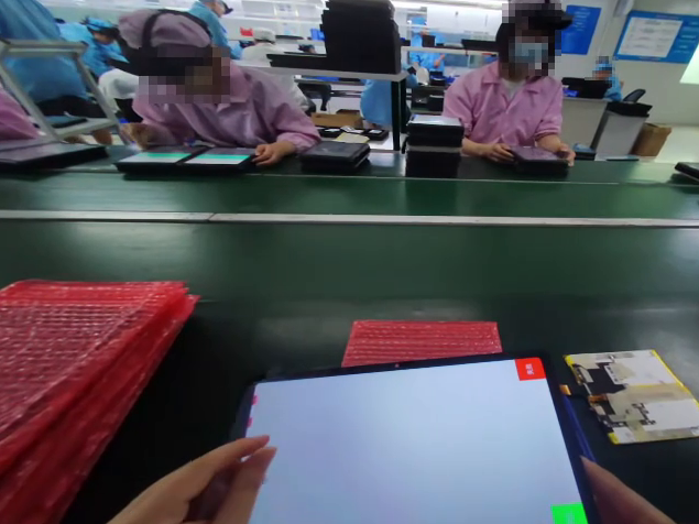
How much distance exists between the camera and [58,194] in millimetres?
1195

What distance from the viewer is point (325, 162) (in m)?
1.051

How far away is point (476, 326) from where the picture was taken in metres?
0.460

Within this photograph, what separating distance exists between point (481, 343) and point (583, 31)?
6.942 m

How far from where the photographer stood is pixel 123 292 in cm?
50.1

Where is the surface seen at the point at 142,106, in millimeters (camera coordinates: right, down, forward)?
(-641, -671, 1357)

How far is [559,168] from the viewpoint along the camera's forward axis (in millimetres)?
999

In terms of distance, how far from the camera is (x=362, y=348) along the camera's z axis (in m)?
0.452

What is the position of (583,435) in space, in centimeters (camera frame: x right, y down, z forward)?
(22.8, 23.1, 30.4)

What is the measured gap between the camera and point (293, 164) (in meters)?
1.097

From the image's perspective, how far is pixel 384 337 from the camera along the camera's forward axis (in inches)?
18.28

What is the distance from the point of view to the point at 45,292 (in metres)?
0.517

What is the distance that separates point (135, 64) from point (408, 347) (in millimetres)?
1125

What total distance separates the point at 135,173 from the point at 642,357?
1.319 meters

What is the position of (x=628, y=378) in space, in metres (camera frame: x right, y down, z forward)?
(0.329, 0.187, 0.350)
